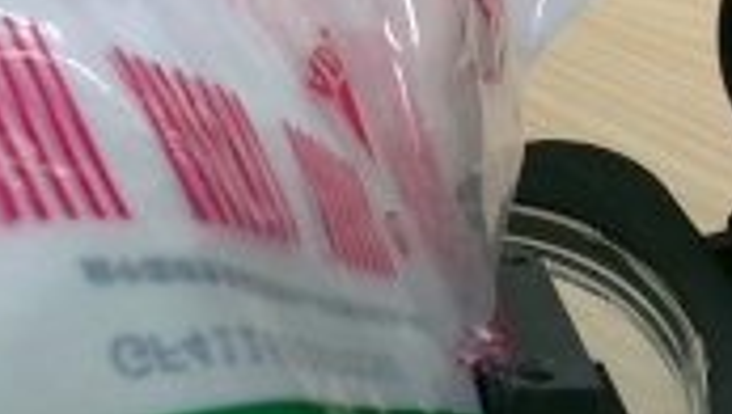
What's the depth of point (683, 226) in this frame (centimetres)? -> 13.1 cm
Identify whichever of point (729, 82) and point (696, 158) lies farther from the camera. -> Point (696, 158)
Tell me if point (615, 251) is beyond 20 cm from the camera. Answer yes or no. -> No
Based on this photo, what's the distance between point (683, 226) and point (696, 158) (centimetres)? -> 14.3 cm
